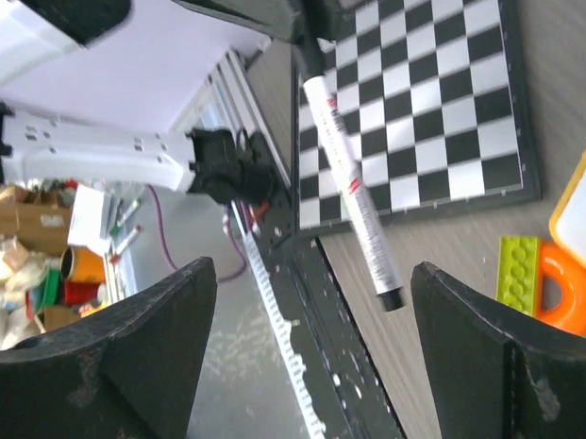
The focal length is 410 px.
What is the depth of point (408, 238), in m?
0.47
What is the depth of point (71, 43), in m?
0.30
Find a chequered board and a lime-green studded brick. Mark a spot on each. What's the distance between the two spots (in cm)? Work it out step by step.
Chequered board: pixel (422, 73), depth ≈ 47.1 cm
Lime-green studded brick: pixel (516, 287), depth ≈ 36.4 cm
Offset across the image ≈ 23.7 cm
Depth offset = 47.1 − 36.4 = 10.7 cm
Straight-line distance = √(offset across the image² + depth offset²) = √(23.7² + 10.7²) = 26.0 cm
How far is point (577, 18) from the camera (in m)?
0.39
